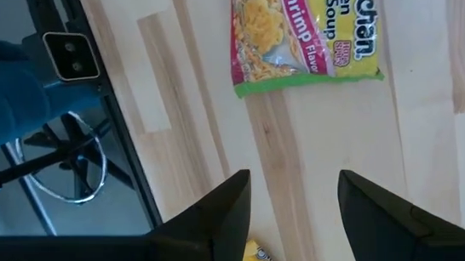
**Question:** Nudging the lime-chili Maruchan packet located at <305, 34> so it sits further from the image's vertical centre line means moving it which way, left or right?
**Answer:** right

**Question:** Suppose two grippers wait at opposite side edges of the image. Which one, left or right, has the longer reach to the lime-chili Maruchan packet located at <305, 34>?
**Answer:** left

